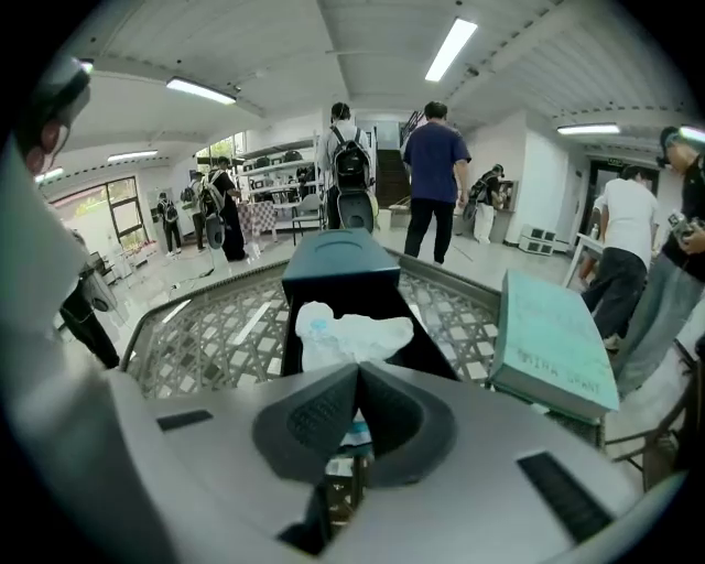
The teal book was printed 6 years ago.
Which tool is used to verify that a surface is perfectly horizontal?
A spirit level.
How far does the camera sit from the lattice table at <209, 342>? [cm] Round it. Just the number.
21
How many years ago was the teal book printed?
The teal book was printed 6 years ago.
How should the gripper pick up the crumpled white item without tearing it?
Pinch it gently and lift slowly.
Say which is more distant from the camera: point <355, 169> or the open dark box at <332, 270>.
point <355, 169>
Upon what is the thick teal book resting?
The table with the lattice top.
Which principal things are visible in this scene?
In view are a gripper, a dark box holding a crumpled white item, a teal book, a lattice-topped table, shelves, ceiling lights and several people.
